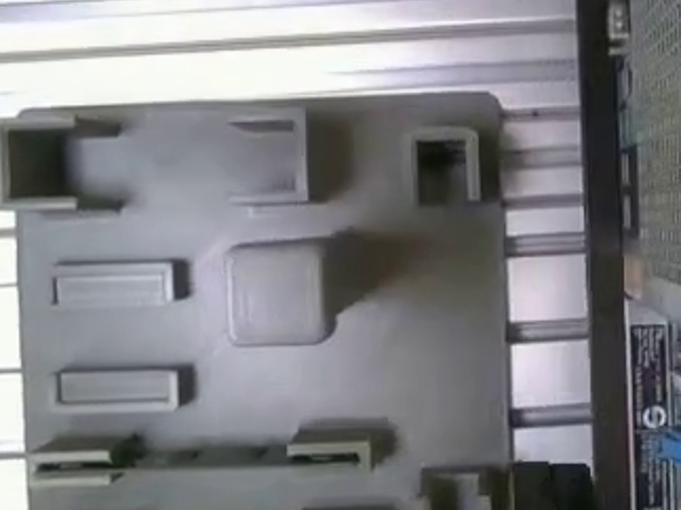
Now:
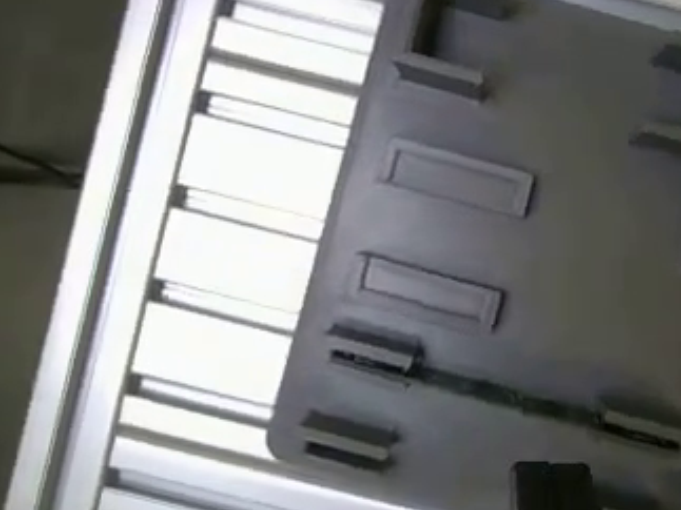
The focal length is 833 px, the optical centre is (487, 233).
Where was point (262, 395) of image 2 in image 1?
out of view
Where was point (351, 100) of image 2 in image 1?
[13, 242]
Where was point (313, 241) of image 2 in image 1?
[18, 371]
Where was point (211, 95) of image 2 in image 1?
out of view
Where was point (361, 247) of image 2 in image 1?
[53, 367]
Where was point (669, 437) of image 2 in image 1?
[349, 451]
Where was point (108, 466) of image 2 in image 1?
out of view
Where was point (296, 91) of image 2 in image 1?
out of view
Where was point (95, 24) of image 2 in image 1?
out of view
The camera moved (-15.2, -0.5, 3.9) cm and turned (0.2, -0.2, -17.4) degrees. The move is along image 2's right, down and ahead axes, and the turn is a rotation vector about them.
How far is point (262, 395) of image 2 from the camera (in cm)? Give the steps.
In image 1: out of view, so can't triangulate
Estimated depth ≈ 33.9 cm
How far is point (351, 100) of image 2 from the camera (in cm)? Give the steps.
In image 1: (13, 242)
Lens distortion: small
Without the rotation = (13, 242) rotated by (-0.2, 0.2, 17.4) degrees = (35, 103)
Disparity in x = 35 − 351 = -316 px
Pixels from centre = 35 − 487 = -452 px
Depth = (focal length × move right − pixels from centre × move ahead) / disparity = (833 × (-15.2) − (-452) × 3.9) / (-316) = (-12661.6 − (-1762.8)) / (-316) = -10898.8 / (-316) = 34.5 cm
